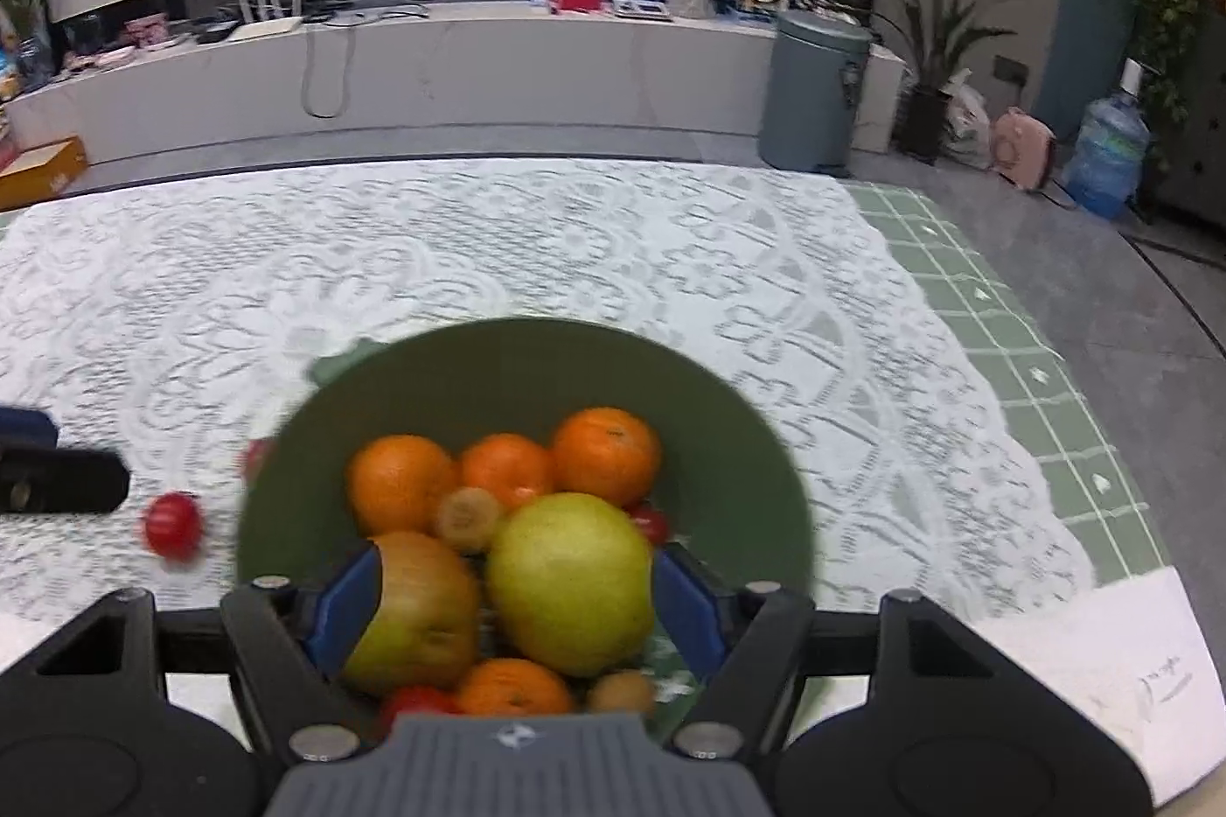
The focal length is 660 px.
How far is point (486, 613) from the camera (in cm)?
24.2
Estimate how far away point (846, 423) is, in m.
0.346
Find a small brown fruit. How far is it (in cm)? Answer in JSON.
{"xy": [621, 691], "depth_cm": 21.8}
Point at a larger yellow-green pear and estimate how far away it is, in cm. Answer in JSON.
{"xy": [573, 584], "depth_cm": 22.0}
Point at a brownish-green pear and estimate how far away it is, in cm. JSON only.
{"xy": [420, 615], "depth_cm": 20.4}
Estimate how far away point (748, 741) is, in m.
0.055
